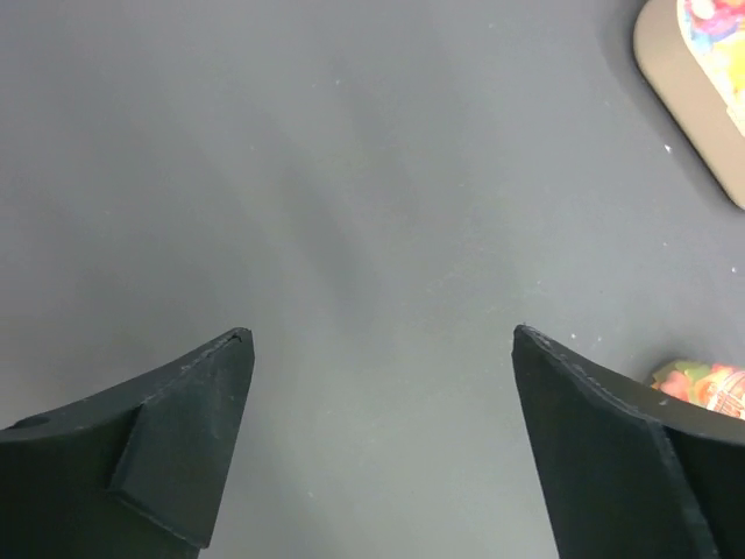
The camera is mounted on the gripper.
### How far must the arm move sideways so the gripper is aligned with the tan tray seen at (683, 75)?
right by 0.197 metres

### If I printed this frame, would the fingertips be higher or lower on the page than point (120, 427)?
higher

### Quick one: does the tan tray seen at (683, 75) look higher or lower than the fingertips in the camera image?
higher

